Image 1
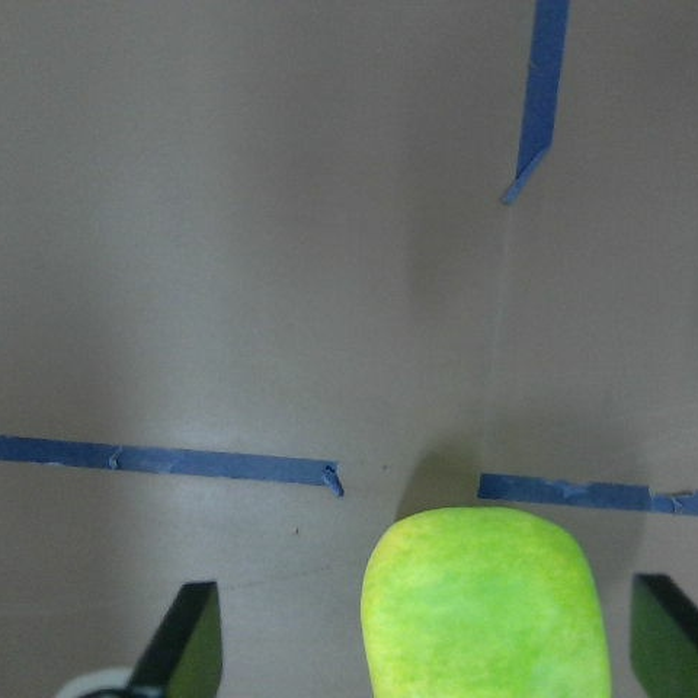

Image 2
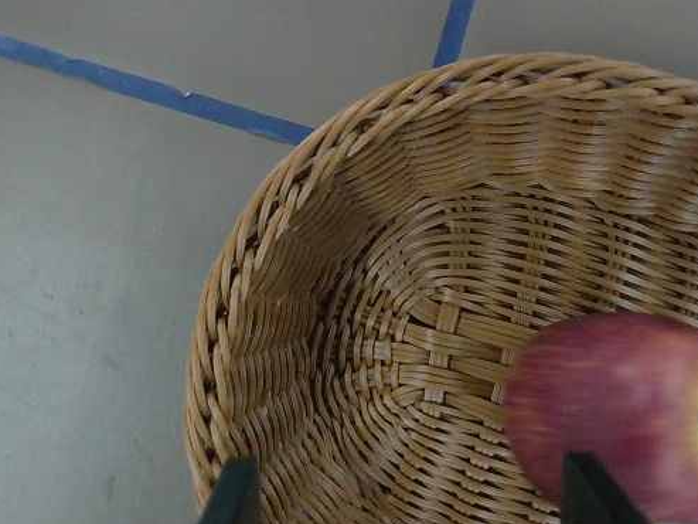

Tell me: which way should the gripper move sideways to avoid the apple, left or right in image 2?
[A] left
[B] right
A
